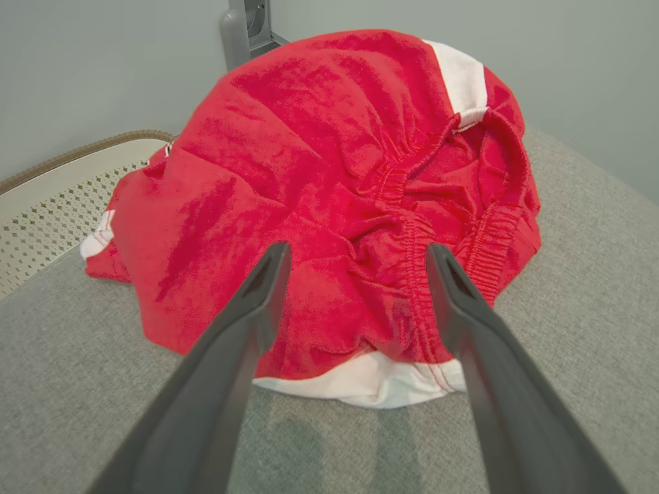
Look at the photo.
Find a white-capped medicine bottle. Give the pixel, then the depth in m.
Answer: I can't answer that: there isn't a white-capped medicine bottle in the photo.
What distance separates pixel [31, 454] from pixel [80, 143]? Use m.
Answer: About 0.471m
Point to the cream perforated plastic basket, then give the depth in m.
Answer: [28, 205], 0.464m
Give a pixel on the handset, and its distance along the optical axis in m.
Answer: No handset in view, so I can't say.
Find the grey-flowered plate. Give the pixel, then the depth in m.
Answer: I can't tell, because I don't see any grey-flowered plate.
